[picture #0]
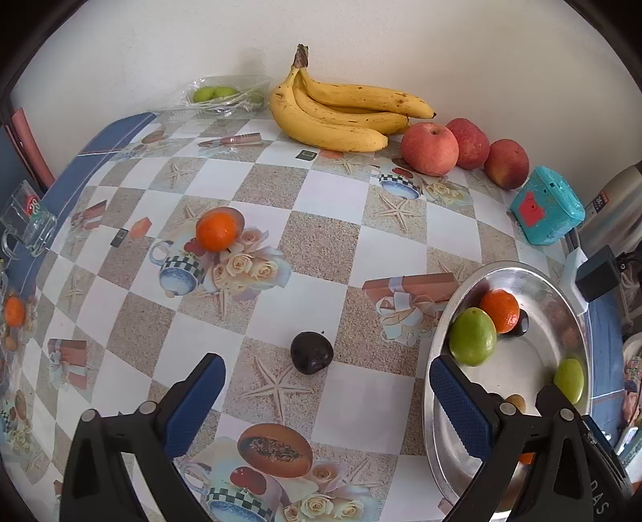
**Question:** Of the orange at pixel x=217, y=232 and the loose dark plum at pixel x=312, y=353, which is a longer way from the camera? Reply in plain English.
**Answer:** That's the orange.

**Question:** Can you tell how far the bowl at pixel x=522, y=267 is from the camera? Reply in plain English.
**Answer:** 18.2 cm from the camera.

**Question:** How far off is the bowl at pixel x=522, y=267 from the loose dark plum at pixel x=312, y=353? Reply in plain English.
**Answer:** Roughly 21.0 cm.

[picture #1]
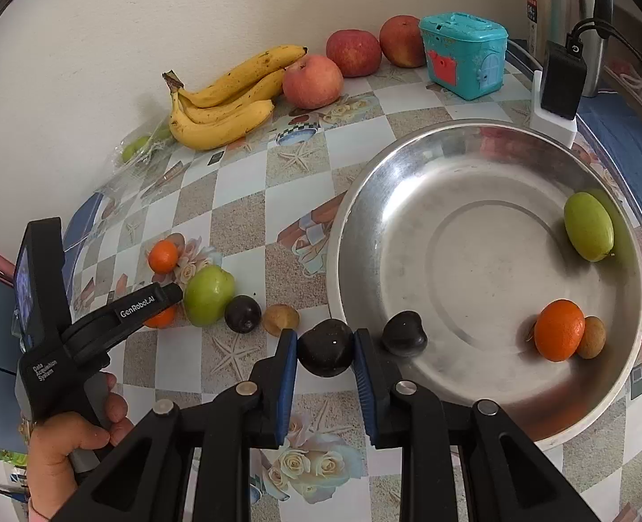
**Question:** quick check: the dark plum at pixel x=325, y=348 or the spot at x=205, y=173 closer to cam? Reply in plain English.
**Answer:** Closer: the dark plum at pixel x=325, y=348

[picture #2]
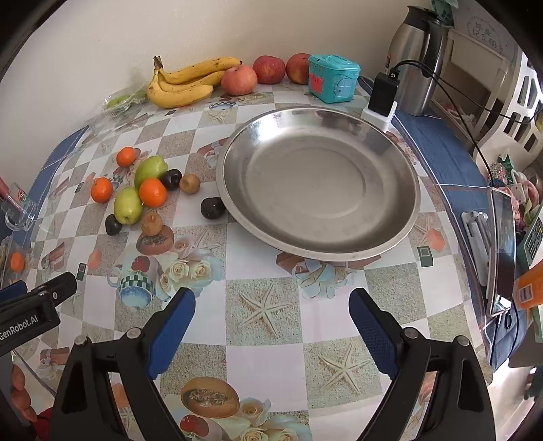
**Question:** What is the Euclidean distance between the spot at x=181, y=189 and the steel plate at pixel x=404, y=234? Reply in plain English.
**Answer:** It comes to 25.8 cm.

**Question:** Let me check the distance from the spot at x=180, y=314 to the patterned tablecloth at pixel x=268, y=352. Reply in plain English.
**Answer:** It's about 10.1 cm.

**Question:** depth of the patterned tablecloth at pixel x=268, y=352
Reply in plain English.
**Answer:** About 15.7 cm from the camera.

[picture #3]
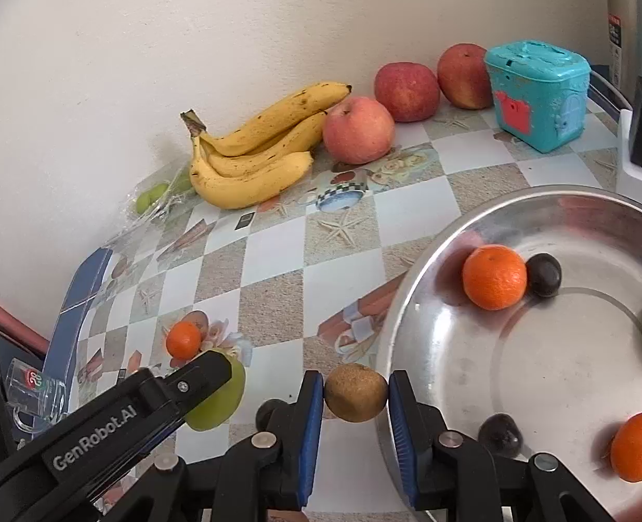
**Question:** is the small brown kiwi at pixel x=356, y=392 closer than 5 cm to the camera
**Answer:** No.

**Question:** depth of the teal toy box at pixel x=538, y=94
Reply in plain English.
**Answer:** The teal toy box at pixel x=538, y=94 sits about 18.4 cm away.

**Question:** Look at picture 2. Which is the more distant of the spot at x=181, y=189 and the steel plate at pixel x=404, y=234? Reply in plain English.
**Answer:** I think the spot at x=181, y=189.

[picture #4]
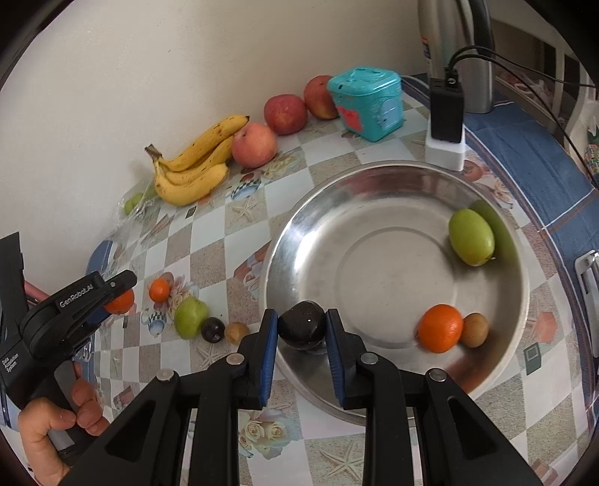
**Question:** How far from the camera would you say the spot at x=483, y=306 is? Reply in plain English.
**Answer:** The spot at x=483, y=306 sits about 14.5 cm away.

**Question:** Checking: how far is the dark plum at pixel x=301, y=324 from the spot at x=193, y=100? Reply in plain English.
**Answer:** It's about 45.8 cm.

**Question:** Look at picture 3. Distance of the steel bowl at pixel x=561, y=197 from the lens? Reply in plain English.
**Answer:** That's 16.3 cm.

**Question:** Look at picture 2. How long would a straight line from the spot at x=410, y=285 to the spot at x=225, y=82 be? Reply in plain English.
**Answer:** About 44.6 cm.

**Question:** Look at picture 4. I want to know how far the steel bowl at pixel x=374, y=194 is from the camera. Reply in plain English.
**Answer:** It's 22.5 cm away.

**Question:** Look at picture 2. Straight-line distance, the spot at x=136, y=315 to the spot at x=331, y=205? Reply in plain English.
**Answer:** That's roughly 24.4 cm.

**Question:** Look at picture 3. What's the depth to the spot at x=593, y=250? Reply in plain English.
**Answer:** Estimated at 15.7 cm.

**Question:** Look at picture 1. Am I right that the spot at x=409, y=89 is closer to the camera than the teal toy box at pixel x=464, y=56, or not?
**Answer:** No.

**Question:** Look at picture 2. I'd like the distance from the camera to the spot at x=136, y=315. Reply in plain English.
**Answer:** Around 17.3 cm.

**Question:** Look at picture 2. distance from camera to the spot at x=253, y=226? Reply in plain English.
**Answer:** The spot at x=253, y=226 sits about 17.7 cm away.

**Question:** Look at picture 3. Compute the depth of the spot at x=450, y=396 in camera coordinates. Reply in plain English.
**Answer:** 15.9 cm or so.

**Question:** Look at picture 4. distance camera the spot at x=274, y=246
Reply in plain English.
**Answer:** Estimated at 21.8 cm.

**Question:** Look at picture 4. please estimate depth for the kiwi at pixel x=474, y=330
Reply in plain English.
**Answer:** 12.7 cm.

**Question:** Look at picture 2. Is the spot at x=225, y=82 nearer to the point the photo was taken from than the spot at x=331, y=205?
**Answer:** No.

